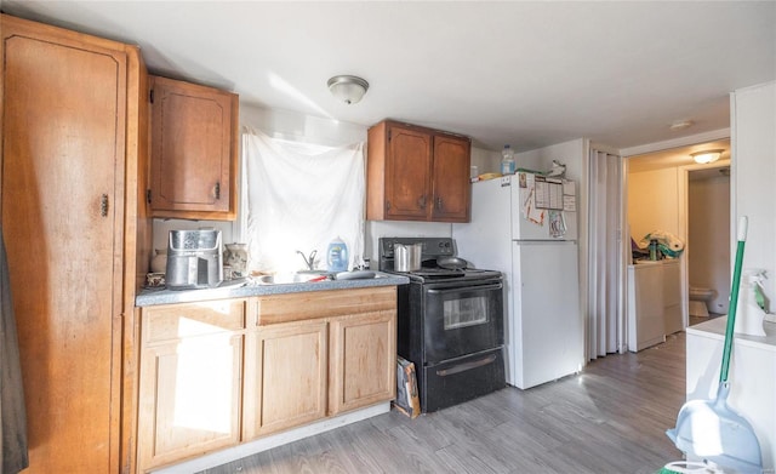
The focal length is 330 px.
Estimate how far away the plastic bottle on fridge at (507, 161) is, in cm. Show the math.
Endpoints: (508, 144), (508, 174)
Physical size ≈ 26.7 cm
Size in the image = 174 - 144 = 30 px
Depth = focal length · physical size / size in the image = 330 · 26.7 / 30 = 293.7 cm
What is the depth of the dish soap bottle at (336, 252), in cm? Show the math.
Endpoints: (337, 236), (339, 272)
Physical size ≈ 27.5 cm
Size in the image = √((339 - 337)² + (272 - 236)²) = 36 px
Depth = focal length · physical size / size in the image = 330 · 27.5 / 36 = 252.1 cm
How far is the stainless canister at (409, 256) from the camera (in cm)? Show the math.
Endpoints: (407, 244), (407, 272)
Physical size ≈ 23.2 cm
Size in the image = 272 - 244 = 28 px
Depth = focal length · physical size / size in the image = 330 · 23.2 / 28 = 273.4 cm
